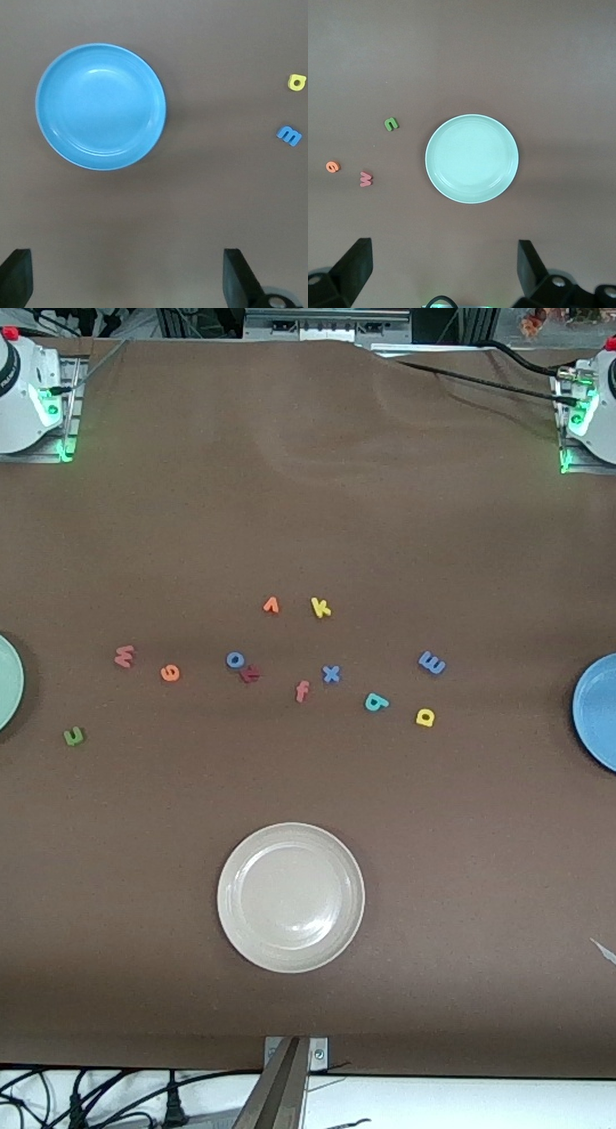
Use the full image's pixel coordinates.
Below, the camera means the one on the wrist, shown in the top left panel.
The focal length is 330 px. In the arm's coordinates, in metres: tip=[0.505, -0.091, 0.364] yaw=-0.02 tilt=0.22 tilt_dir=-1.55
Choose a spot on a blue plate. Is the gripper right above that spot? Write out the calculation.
Blue plate: at (101, 106)
Where the gripper would land: (139, 103)
Error right in the picture ≈ -0.061 m
Error up in the picture ≈ -0.003 m
Picture right, in the arm's axes = (cos(yaw), sin(yaw)) = (cos(-0.02), sin(-0.02)) = (1.000, -0.020)
Picture up, in the arm's axes = (-sin(yaw), cos(yaw)) = (0.020, 1.000)
Move = error right × picture right + error up × picture up = -0.061 × (1.000, -0.020) + (-0.003) × (0.020, 1.000) = (-0.061, -0.002) m
Goal = tip + move = (0.505, -0.091) + (-0.061, -0.002) = (0.444, -0.093) m
Length of the move = √((-0.061)² + (-0.002)²) = 0.061 m
Lined up (within 0.02 m)? 0.061 ≥ 0.02, so no
